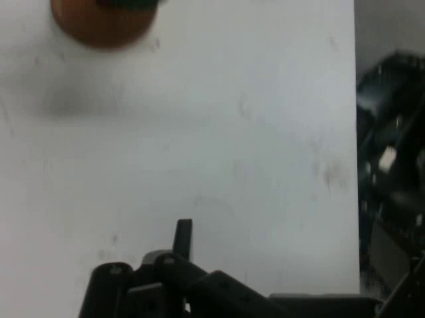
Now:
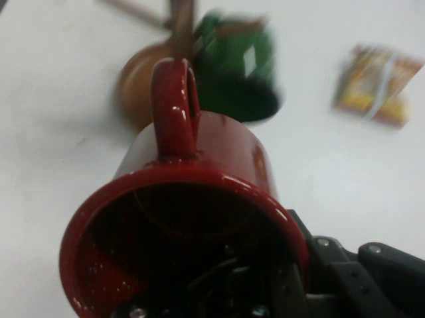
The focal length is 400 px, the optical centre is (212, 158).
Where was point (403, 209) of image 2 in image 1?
[303, 57]
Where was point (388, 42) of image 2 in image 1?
out of view
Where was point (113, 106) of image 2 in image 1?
[53, 34]
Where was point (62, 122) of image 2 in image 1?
[16, 56]
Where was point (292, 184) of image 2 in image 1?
[212, 60]
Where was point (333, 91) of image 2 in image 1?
out of view
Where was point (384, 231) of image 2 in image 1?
[290, 77]
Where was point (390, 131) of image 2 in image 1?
out of view
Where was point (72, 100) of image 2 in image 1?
[19, 37]
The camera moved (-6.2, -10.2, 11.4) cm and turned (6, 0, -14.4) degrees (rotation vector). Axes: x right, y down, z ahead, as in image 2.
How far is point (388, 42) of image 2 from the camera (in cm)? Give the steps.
Same point in image 1: out of view, so can't triangulate
Depth ≈ 52.3 cm
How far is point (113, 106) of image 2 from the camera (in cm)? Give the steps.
Same point in image 1: (53, 34)
Lens distortion: small
Without the rotation = (53, 34) rotated by (-6, 0, 14.4) degrees = (88, 44)
Disparity in y = 44 − 106 = -62 px
Pixels from centre = 44 − 158 = -114 px
Depth = (focal length × move down − pixels from centre × move ahead) ÷ disparity = (400 × (-10.2) − (-114) × 11.4) ÷ (-62) = (-4080 − (-1299.6)) ÷ (-62) = -2780.4 ÷ (-62) = 44.8 cm
